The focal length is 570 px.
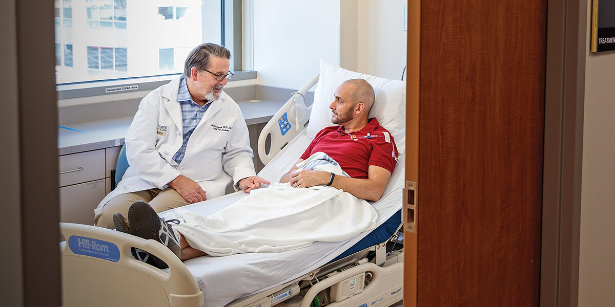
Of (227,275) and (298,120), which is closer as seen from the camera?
(227,275)

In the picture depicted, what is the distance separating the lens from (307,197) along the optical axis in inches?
95.6

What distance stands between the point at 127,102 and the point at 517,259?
263 centimetres

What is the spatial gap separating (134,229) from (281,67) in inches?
93.7

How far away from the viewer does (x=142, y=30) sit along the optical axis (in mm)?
3604

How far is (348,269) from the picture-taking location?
7.59 feet

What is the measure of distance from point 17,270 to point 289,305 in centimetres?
172

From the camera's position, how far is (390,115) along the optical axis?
2.89 metres

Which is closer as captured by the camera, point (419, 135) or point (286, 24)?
point (419, 135)

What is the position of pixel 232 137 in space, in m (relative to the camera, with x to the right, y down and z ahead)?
(-0.39, -0.08, 3.02)

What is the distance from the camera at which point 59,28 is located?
3.03 m

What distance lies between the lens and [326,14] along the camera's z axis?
3684 millimetres

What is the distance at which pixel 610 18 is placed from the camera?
1616 millimetres

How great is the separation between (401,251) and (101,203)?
1.43 meters

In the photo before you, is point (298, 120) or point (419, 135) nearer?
point (419, 135)

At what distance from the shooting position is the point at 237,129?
3.02 metres

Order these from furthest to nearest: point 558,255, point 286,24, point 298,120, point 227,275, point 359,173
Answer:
point 286,24, point 298,120, point 359,173, point 227,275, point 558,255

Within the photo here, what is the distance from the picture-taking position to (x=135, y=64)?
3.62 metres

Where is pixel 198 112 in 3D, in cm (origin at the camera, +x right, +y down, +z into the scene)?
(-56, -21, 291)

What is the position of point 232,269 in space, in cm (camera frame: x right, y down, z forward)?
(-25, 39, 193)

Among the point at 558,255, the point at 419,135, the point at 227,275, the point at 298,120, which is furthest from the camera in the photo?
the point at 298,120

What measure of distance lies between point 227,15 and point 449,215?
3.22 m

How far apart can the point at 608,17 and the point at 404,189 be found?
869 millimetres
